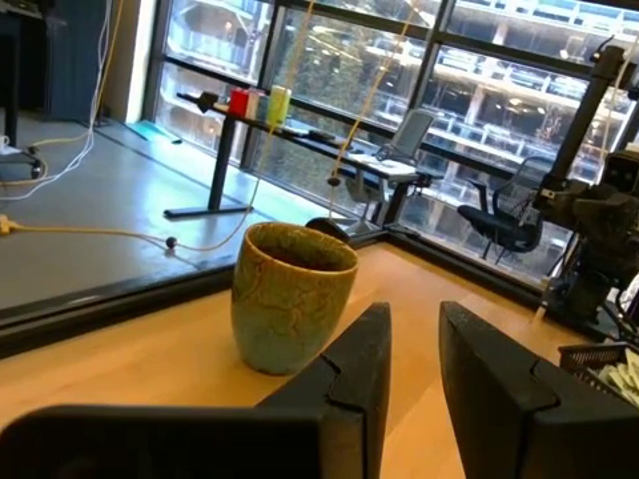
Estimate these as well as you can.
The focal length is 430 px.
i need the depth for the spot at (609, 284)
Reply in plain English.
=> The z-distance from the camera to the spot at (609, 284) is 0.64m.
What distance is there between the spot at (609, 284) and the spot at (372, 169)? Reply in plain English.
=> Taking depth into account, the spot at (609, 284) and the spot at (372, 169) are 1.69m apart.
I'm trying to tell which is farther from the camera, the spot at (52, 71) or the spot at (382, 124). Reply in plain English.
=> Of the spot at (52, 71) and the spot at (382, 124), the more remote from the camera is the spot at (52, 71).
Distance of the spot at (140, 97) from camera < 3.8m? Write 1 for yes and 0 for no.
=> 0
